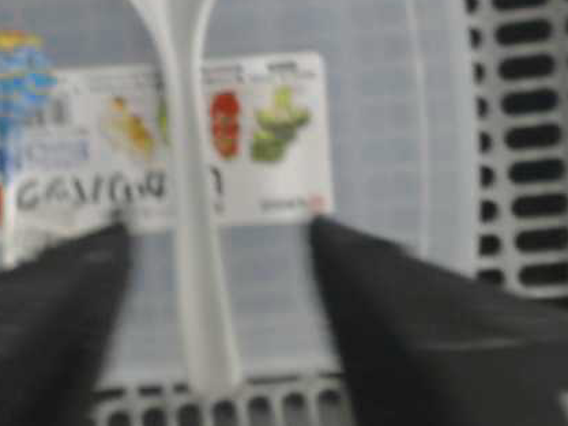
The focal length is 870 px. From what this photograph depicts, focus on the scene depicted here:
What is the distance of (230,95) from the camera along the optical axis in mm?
269

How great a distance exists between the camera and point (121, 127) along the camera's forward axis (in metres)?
0.270

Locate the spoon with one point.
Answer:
[183, 82]

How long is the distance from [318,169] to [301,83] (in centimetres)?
2.7

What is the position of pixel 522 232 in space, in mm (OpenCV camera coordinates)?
(95, 8, 350)

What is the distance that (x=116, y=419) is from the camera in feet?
1.144

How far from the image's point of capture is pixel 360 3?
0.889ft

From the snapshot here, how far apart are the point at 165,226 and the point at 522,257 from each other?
0.495ft

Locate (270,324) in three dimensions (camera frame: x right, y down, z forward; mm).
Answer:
(-4, 35, 276)

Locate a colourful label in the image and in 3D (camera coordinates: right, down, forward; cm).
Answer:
(145, 142), at (-4.4, -2.2, 27.0)

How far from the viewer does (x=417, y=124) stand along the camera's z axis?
273mm

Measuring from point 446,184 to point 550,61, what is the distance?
0.327 feet

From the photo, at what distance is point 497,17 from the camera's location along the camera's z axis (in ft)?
1.098

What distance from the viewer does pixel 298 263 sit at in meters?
0.275

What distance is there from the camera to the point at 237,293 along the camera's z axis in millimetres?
275
